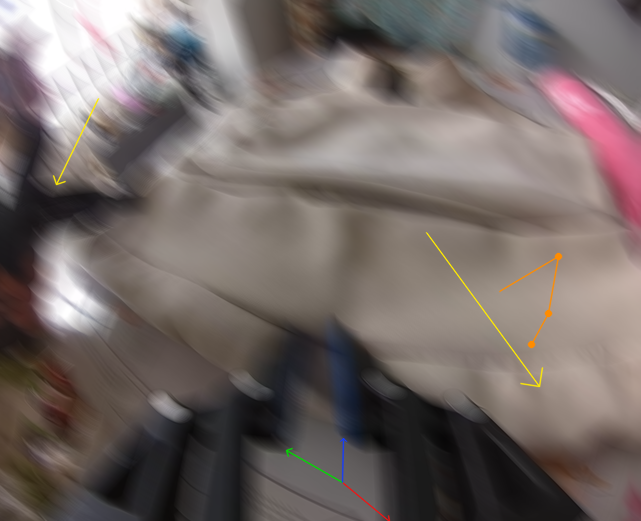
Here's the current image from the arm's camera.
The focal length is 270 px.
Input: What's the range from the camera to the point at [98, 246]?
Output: 7.7 inches
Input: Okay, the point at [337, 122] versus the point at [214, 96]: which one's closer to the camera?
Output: the point at [337, 122]
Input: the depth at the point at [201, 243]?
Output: 6.9 inches
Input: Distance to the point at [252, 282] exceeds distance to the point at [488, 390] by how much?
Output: 2.2 inches
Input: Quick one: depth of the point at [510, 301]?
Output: 4.5 inches
